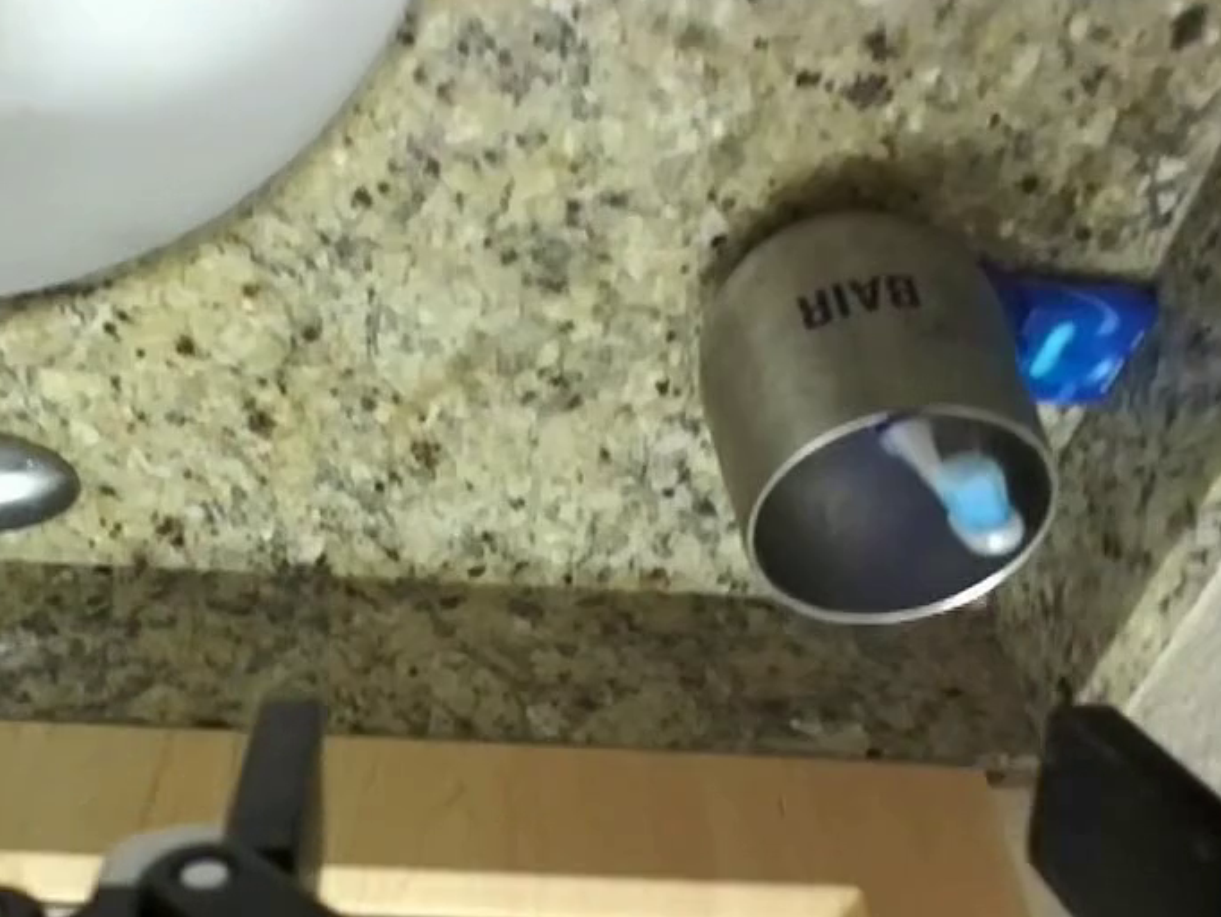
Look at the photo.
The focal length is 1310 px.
Along its longest axis, the toothbrush holder measures 11.8 centimetres.
From the image, the width of the toothbrush holder is estimated at 8.0 centimetres.
In this image, the depth of the toothbrush holder is roughly 33.0 centimetres.
